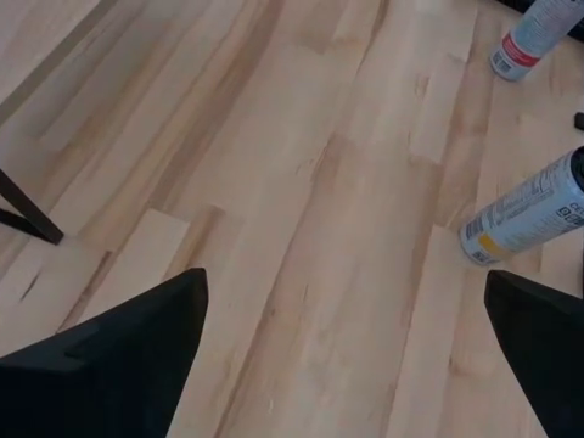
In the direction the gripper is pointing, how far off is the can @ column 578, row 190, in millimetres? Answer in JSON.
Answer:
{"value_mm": 189}
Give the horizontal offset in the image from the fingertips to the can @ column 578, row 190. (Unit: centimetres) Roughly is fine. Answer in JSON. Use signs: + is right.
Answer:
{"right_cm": 18}
